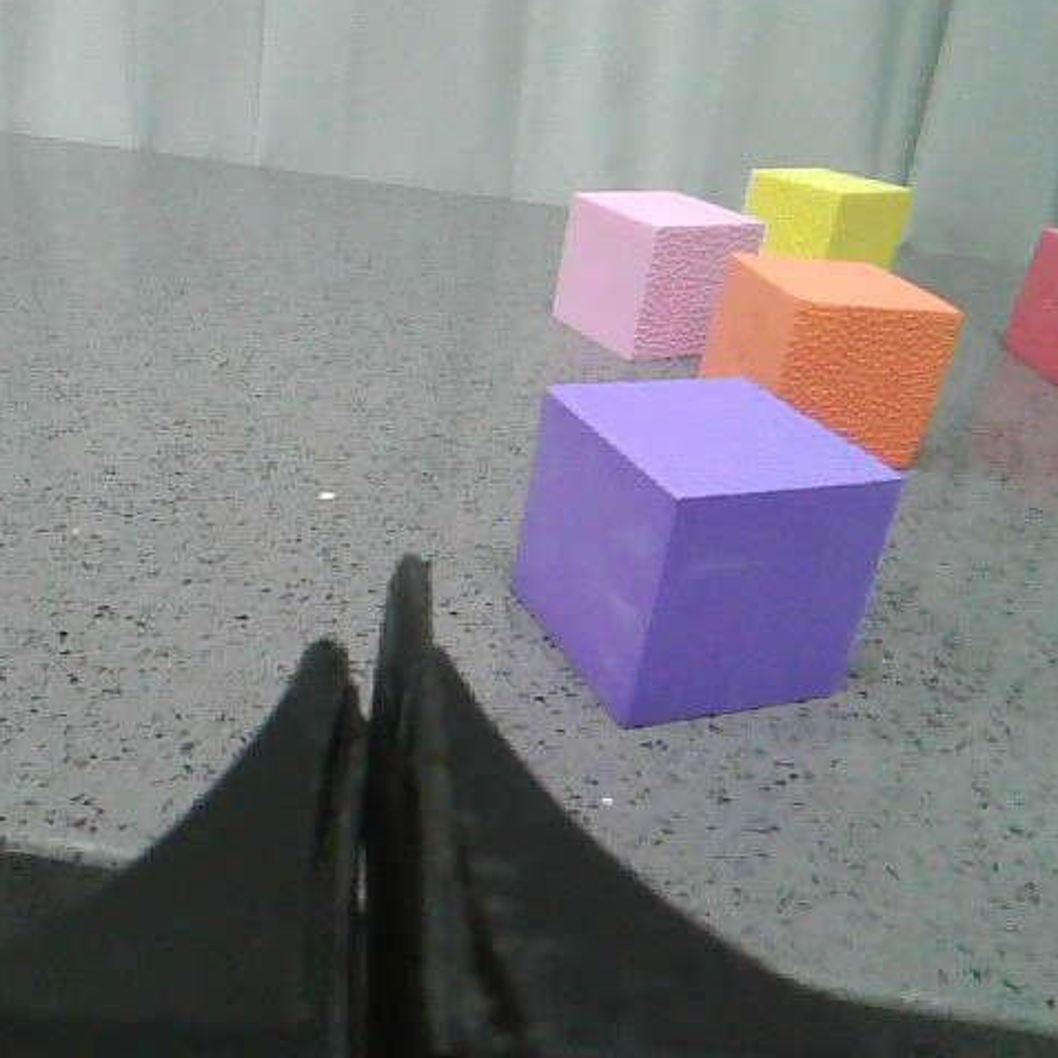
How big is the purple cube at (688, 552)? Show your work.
Actual size ~ 8.2 cm
Opposite edges: (525, 525), (870, 584)
Size in the image = sqrt((870 - 525)**2 + (584 - 525)**2) = 350 px
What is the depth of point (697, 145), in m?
0.741
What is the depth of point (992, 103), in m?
0.696
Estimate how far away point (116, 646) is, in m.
0.255
